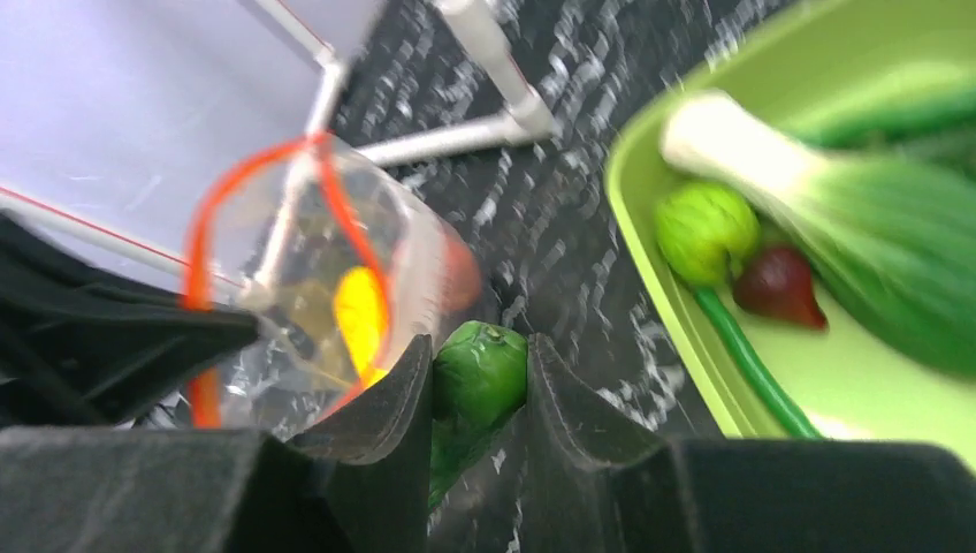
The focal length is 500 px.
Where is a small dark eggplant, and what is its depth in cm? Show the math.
Location: (780, 287)
Opposite edges: (776, 319), (794, 247)
Size in pixels = sqrt((794 - 776)^2 + (319 - 247)^2) = 74 px
Real size ≈ 4.7 cm
Distance = focal length * real size / size in pixels = 500 * 4.7 / 74 = 31.8 cm
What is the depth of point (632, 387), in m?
0.376
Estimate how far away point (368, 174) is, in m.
0.286
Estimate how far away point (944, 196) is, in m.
0.266
